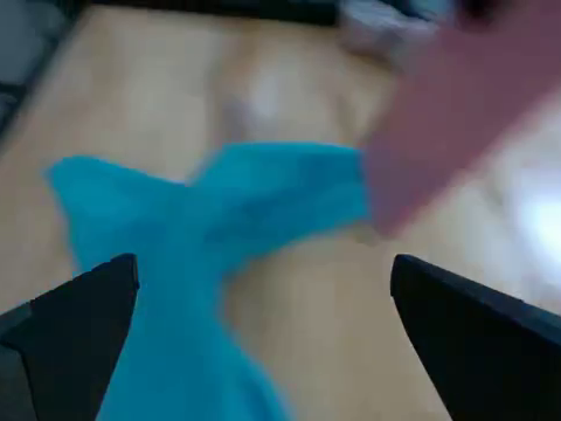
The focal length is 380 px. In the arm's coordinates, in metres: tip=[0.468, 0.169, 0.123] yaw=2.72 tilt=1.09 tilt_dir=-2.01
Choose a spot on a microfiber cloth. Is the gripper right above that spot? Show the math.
Microfiber cloth: pixel (276, 192)
Going straight down, the gripper lands at: (255, 397)
Gap right in the picture ≈ 0.020 m
Gap up in the picture ≈ 0.145 m
Picture right, in the arm's axes = (cos(yaw), sin(yaw)) = (cos(2.72), sin(2.72)) = (-0.912, 0.409)
Picture up, in the arm's axes = (-sin(yaw), cos(yaw)) = (-0.409, -0.912)
Move = gap right * picture right + gap up * picture up = 0.020 * (-0.912, 0.409) + 0.145 * (-0.409, -0.912) = (-0.078, -0.124) m
Goal = tip + move = (0.468, 0.169) + (-0.078, -0.124) = (0.390, 0.045) m
Length of the move = sqrt((-0.078)^2 + (-0.124)^2) = 0.146 m
Lined up (within 0.02 m)? 0.146 >= 0.02, so no
